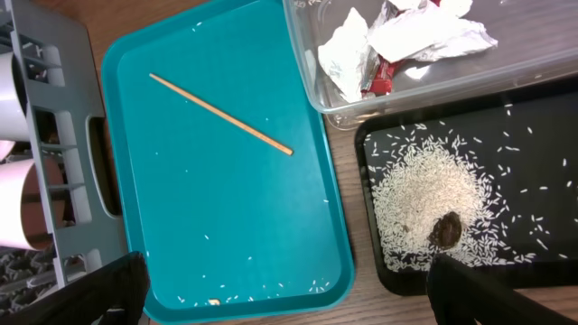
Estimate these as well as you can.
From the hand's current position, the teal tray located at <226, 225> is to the left.
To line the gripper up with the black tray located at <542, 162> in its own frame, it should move 26.3 cm to the right and 5.5 cm down.
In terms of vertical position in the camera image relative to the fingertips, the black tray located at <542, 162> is further up.
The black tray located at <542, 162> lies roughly 33.6 cm from the fingertips.
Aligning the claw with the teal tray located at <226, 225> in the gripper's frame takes 8.2 cm to the left and 16.8 cm down.
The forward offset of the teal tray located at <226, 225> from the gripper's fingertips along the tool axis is 24.7 cm.
